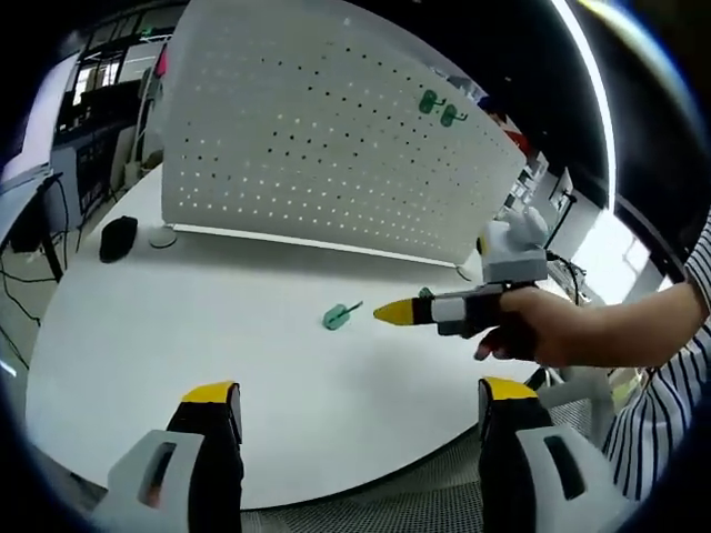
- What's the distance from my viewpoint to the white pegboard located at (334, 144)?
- 315 millimeters.
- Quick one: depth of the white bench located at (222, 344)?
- 213 millimeters.
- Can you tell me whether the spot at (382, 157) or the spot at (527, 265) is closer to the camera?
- The spot at (527, 265).
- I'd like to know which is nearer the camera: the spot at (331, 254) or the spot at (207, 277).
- The spot at (207, 277).
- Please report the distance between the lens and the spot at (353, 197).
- 388 millimeters.
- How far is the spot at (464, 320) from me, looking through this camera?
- 201 millimeters.
